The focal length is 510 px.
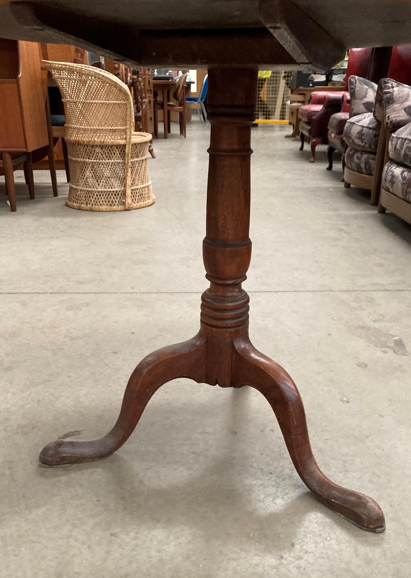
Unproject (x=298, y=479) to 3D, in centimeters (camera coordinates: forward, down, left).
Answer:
(92, 34, -17)

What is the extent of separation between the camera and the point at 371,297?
5.60 feet

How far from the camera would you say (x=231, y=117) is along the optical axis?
2.69 ft

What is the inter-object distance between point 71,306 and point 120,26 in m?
0.99

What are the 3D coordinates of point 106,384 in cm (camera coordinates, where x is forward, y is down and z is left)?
(119, 23, 23)

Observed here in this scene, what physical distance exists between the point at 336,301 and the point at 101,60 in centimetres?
603

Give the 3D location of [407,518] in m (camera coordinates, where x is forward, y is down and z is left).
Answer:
(0.83, 0.38, -0.33)

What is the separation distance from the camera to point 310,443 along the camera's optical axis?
3.32 ft

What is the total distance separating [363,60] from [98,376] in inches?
156

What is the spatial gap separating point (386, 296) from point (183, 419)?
95 cm

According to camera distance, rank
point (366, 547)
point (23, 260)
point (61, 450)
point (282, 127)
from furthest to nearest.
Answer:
point (282, 127), point (23, 260), point (61, 450), point (366, 547)

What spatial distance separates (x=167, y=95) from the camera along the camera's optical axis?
627 cm

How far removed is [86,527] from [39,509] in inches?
3.6

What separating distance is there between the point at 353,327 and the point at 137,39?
1003mm

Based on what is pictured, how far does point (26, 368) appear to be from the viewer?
125cm

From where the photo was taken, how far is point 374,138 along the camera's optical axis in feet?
9.50

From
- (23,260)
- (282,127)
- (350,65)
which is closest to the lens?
(23,260)

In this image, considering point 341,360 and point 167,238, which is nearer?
point 341,360

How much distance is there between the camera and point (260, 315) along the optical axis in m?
1.57

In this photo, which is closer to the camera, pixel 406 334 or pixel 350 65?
pixel 406 334

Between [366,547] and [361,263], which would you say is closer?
[366,547]

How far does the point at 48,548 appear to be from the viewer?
2.50 feet

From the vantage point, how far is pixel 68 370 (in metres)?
1.25
